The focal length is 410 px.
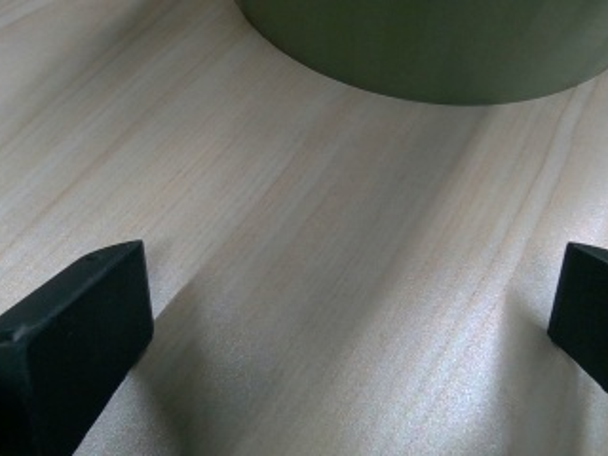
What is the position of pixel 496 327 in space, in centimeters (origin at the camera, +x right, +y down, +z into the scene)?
(4.7, 2.4, 9.9)

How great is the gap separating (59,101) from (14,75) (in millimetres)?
22

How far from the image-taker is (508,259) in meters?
0.107

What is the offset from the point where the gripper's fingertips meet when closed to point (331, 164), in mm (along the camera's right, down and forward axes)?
(-4, -26, 8)

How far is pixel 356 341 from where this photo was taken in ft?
0.322

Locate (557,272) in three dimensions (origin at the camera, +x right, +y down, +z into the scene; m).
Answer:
(0.066, 0.012, 0.105)

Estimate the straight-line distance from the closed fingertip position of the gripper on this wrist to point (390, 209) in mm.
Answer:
17

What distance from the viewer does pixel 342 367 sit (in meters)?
0.095

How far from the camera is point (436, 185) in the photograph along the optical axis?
4.61 inches

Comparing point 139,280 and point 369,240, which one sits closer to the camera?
point 139,280

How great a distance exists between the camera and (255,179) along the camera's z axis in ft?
0.390

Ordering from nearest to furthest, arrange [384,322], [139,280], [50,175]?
[139,280] < [384,322] < [50,175]

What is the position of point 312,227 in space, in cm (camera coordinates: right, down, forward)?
(0.2, 0.0, 11.2)

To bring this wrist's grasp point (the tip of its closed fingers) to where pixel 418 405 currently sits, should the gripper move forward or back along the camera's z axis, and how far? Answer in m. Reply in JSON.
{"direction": "back", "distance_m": 0.022}

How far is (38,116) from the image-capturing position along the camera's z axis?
0.427 feet

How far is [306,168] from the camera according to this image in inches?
4.74

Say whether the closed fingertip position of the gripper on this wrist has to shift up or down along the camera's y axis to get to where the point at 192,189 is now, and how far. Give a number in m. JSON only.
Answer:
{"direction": "up", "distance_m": 0.019}

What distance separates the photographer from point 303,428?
9.0 cm

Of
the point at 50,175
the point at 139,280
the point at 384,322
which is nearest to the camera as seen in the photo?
the point at 139,280

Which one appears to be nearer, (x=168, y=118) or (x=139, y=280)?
(x=139, y=280)

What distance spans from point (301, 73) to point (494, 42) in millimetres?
60

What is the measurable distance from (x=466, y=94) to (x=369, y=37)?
0.116 ft

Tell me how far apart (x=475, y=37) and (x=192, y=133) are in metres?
0.084

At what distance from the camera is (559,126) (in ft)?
0.412

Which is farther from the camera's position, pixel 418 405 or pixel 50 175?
pixel 50 175

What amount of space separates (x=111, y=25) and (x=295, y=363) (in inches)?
5.31

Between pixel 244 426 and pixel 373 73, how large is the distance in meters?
0.104
